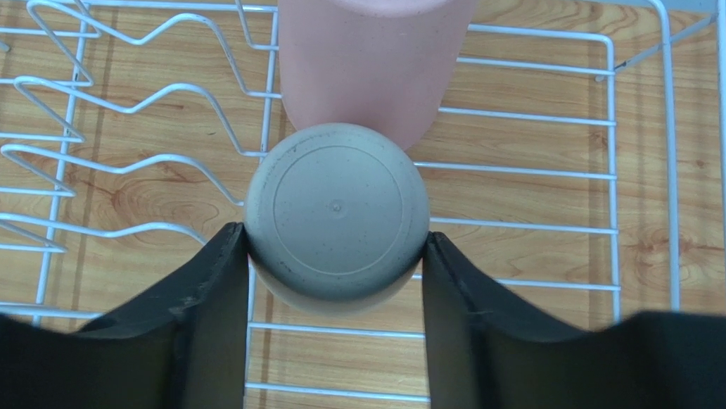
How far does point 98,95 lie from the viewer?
0.261m

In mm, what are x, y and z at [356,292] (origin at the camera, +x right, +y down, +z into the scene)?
(-2, 24, 128)

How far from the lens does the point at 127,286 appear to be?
0.822ft

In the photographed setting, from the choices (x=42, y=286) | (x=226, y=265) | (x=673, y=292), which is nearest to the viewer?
(x=226, y=265)

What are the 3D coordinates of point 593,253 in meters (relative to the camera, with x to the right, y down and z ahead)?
(0.130, 0.028, 0.263)

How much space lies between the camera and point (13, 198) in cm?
25.2

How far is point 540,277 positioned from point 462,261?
0.545 ft

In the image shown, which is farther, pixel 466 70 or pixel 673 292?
pixel 466 70

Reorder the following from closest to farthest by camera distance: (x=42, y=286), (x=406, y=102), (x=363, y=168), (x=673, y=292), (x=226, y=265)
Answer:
1. (x=226, y=265)
2. (x=363, y=168)
3. (x=406, y=102)
4. (x=673, y=292)
5. (x=42, y=286)

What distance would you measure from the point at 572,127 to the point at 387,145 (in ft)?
0.586

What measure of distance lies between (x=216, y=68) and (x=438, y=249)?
20.0 centimetres

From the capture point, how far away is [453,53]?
0.156 meters

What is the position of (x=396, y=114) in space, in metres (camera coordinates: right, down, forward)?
(0.013, -0.035, 0.176)

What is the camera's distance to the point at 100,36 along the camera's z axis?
10.40 inches

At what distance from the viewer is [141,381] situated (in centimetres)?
6.2

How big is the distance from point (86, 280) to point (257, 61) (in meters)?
0.159

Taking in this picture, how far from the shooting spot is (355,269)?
12.7 centimetres

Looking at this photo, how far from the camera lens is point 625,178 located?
0.271 meters

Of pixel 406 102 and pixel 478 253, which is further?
pixel 478 253

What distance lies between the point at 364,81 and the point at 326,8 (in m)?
0.031

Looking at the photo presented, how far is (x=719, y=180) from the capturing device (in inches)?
10.76

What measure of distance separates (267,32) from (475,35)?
12.5 cm
